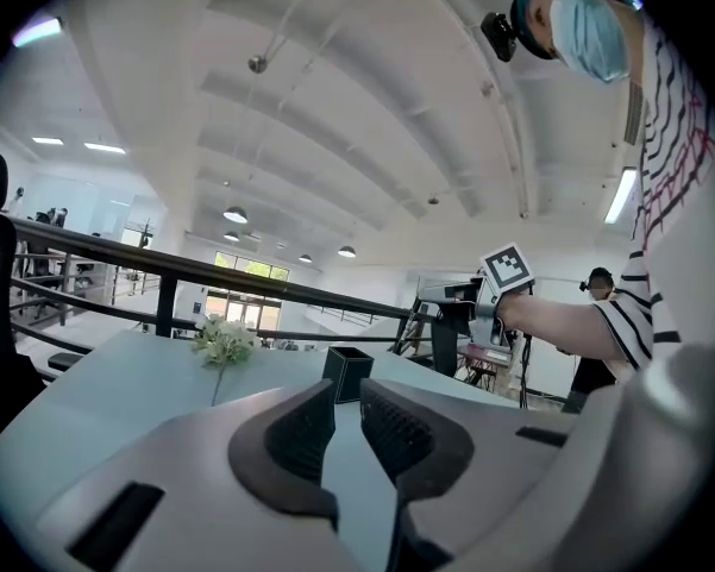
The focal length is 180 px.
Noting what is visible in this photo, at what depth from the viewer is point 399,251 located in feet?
18.036

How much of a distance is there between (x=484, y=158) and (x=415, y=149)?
1.225 m

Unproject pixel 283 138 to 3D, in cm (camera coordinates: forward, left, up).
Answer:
(284.6, 142.7, 296.3)

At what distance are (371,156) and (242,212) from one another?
2954 millimetres

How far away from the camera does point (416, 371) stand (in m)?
0.777

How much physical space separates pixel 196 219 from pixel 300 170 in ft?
14.339

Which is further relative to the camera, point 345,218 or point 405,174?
point 345,218

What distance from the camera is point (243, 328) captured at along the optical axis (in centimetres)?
44.6

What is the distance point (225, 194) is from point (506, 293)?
252.09 inches

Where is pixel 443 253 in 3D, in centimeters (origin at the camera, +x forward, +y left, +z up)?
(457.1, -230.0, 87.0)

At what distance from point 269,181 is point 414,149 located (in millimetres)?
3588

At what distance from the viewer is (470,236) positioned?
413.9 cm

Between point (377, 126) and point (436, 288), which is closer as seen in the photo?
point (436, 288)

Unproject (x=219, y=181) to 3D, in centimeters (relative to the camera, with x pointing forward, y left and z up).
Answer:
(379.1, 375.6, 294.2)

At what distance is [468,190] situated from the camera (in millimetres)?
3324

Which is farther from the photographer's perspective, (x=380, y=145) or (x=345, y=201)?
(x=345, y=201)

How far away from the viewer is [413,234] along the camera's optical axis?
5.269 m

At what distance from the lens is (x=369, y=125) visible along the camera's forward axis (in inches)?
98.56

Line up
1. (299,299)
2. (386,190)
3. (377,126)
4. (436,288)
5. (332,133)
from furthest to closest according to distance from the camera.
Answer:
(386,190) > (332,133) > (377,126) > (299,299) > (436,288)

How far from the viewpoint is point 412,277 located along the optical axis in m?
5.432

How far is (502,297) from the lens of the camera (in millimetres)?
232

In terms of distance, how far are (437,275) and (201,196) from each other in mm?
7679

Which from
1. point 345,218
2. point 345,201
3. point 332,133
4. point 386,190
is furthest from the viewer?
point 345,218
